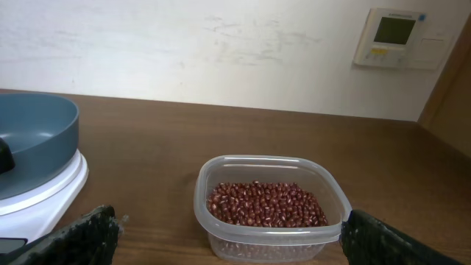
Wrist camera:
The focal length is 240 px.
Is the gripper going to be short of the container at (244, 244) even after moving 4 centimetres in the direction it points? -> Yes
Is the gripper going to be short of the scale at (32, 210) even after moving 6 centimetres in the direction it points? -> Yes
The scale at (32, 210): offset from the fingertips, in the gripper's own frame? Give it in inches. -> 8.8 inches to the left; 4.6 inches down; 5.1 inches forward
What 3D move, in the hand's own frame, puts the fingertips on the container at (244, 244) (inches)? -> 0.4 inches to the right; 4.8 inches down; 3.7 inches forward
